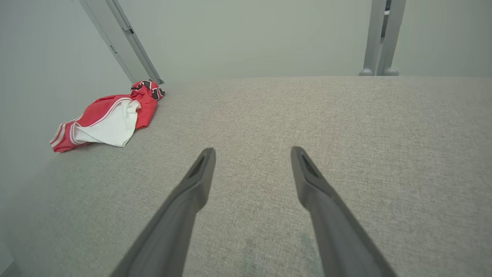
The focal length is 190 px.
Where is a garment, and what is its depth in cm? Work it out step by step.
Pixel: (118, 114)
Endpoints: (73, 148), (160, 88)
Size in pixels = √((160 − 73)² + (148 − 88)²) = 106 px
Real size ≈ 22.8 cm
Distance from the camera = focal length × real size ÷ size in pixels = 190 × 22.8 ÷ 106 = 40.9 cm
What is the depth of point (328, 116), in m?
0.262
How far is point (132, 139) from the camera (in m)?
0.349
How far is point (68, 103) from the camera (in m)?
0.696
